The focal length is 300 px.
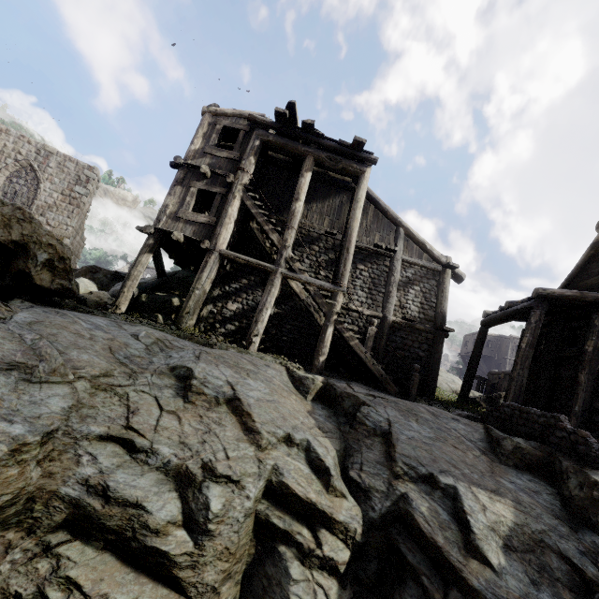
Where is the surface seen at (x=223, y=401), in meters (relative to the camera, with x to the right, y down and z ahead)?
(-1.56, 2.08, 6.12)

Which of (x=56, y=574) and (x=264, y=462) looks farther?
(x=264, y=462)

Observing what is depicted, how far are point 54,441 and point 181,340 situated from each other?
362cm

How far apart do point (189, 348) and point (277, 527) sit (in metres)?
4.03

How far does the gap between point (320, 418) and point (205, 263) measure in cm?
639

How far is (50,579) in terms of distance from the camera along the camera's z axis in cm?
370

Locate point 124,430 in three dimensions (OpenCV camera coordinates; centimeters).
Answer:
(-280, 211, 481)

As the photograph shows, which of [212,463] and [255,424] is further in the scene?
[255,424]

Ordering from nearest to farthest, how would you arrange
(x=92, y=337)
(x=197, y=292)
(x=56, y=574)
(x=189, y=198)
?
(x=56, y=574) → (x=92, y=337) → (x=197, y=292) → (x=189, y=198)

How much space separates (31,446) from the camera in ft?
12.9

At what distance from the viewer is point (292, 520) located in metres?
5.44

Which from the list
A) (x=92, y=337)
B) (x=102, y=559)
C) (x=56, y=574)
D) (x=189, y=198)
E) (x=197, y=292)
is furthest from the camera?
(x=189, y=198)

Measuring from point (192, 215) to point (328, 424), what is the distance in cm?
838

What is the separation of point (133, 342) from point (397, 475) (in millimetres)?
6190

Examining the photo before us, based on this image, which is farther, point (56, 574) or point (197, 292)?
point (197, 292)

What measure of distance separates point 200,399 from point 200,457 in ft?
3.78

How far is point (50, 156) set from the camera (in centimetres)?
1786

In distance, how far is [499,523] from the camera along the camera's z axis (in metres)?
5.31

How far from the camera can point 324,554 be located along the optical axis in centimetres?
523

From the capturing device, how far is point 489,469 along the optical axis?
6.55 meters

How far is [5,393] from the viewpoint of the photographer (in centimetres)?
407

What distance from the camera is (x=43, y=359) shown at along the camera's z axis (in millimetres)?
4660

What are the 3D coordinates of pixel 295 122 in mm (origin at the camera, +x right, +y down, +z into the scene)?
(-161, -6769, 11430)
